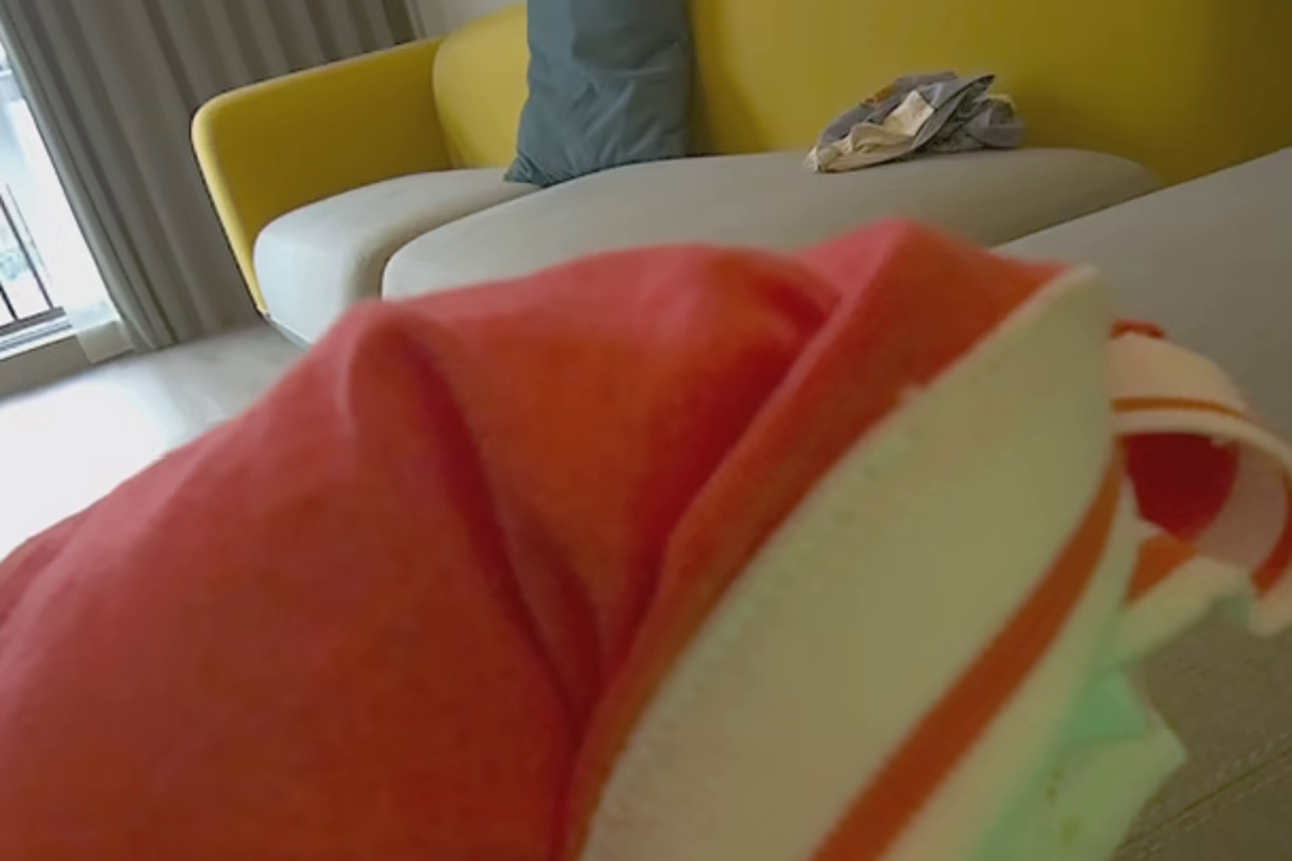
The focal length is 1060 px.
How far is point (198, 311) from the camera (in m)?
3.346
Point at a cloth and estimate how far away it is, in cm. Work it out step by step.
Pixel: (933, 113)
Endpoints: (823, 130), (1010, 105)
Size in the image = sqrt((1010 - 823)^2 + (130 - 105)^2) = 189 px
True size ≈ 18.7 cm
Depth = focal length * true size / size in the image = 1060 * 18.7 / 189 = 104.9 cm
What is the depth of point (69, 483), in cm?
218.0
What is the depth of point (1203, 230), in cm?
67.6
